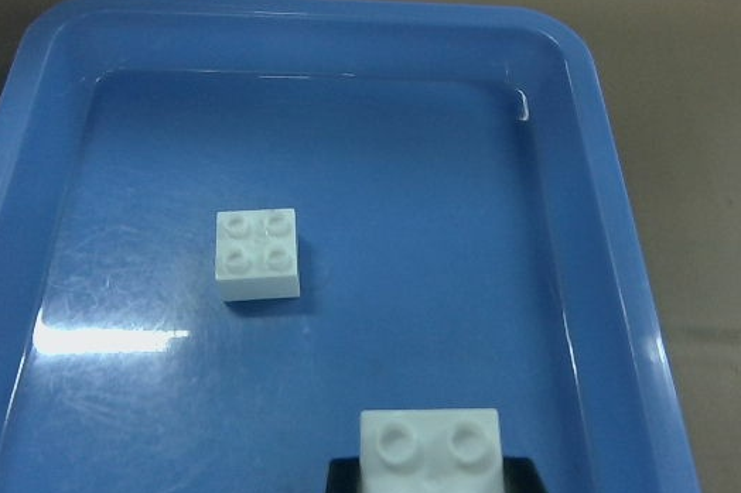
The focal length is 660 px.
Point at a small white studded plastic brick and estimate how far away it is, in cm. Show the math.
Location: (430, 464)
Edge pixels: (363, 486), (503, 483)
Size in pixels = √((503 - 363)² + (486 - 483)²) = 140 px
Real size ≈ 3.1 cm
Distance = focal length · real size / size in pixels = 660 · 3.1 / 140 = 14.6 cm
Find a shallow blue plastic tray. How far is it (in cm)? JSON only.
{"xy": [129, 424], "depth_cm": 24.3}
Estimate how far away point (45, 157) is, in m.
0.285
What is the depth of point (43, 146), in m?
0.285
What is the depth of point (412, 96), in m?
0.336
